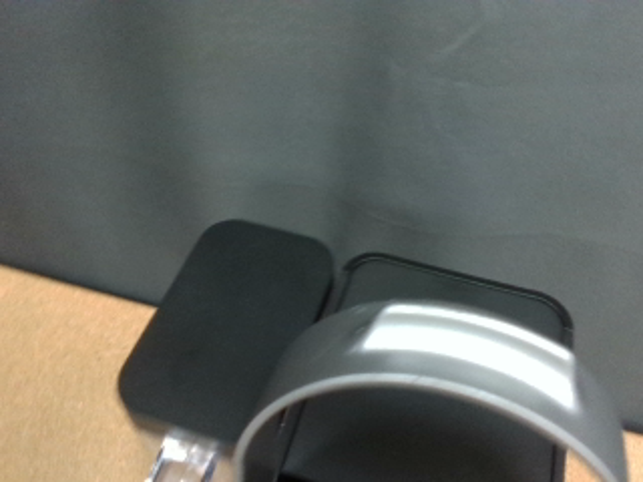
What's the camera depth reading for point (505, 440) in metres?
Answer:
roughly 0.266 m
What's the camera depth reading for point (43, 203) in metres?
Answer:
roughly 0.608 m
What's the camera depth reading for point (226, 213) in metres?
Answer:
roughly 0.541 m
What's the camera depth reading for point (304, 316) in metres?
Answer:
roughly 0.303 m
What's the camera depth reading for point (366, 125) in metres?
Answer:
roughly 0.443 m
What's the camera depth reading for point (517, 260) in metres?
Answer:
roughly 0.501 m
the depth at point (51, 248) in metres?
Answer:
roughly 0.656 m
